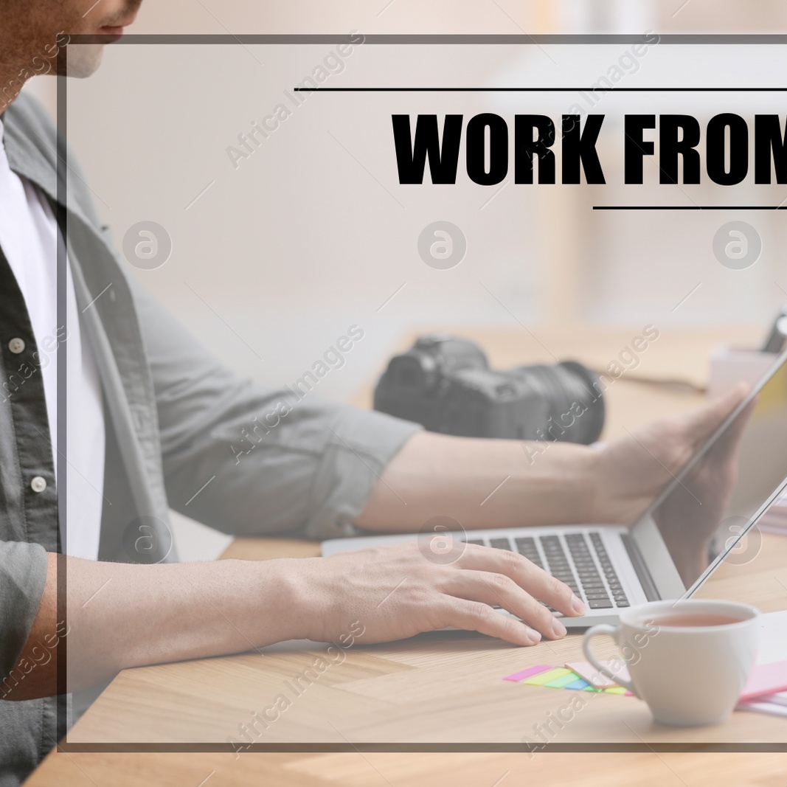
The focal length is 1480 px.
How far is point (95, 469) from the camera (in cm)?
111.6
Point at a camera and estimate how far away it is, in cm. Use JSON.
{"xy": [489, 393], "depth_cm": 130.4}
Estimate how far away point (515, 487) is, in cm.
114.3
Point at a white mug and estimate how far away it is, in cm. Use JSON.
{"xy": [684, 657], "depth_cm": 77.2}
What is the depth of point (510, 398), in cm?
131.2
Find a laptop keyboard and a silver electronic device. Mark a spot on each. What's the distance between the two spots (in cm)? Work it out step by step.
Laptop keyboard: pixel (570, 564), depth: about 100.7 cm
Silver electronic device: pixel (690, 495), depth: about 105.9 cm
Difference in the image plane: about 9.6 cm
Depth difference = 105.9 - 100.7 = 5.2 cm
Distance = sqrt(difference in the image plane^2 + depth difference^2) = sqrt(9.6^2 + 5.2^2) = 10.9 cm
